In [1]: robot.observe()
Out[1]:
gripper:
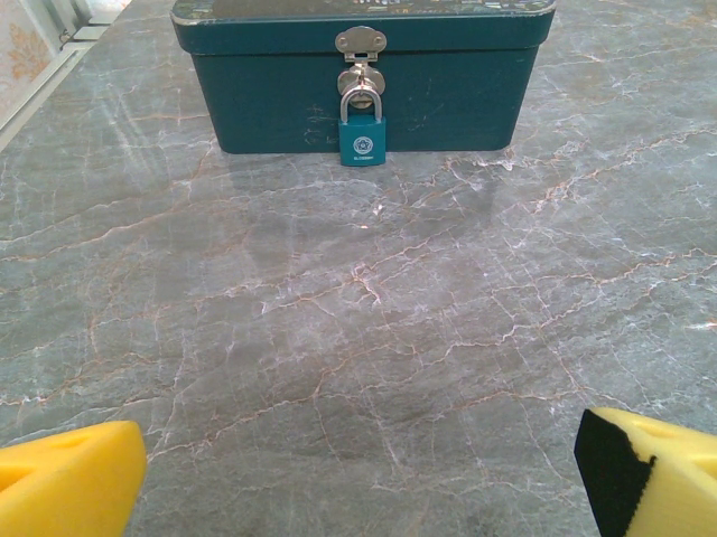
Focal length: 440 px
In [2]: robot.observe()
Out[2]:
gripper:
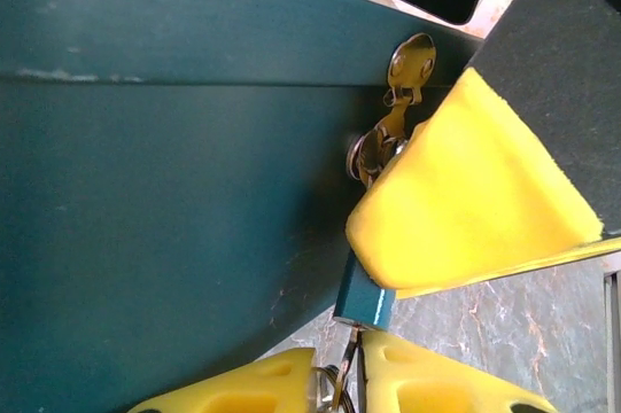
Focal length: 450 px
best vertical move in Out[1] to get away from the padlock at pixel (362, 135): down
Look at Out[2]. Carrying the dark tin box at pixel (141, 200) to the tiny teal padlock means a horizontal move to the right in the frame.
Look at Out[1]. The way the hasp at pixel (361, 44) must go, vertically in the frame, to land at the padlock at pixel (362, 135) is down.
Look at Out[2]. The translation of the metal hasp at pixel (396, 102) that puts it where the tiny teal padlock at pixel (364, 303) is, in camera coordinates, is 0.8 cm to the left, 3.9 cm down and 1.2 cm back.
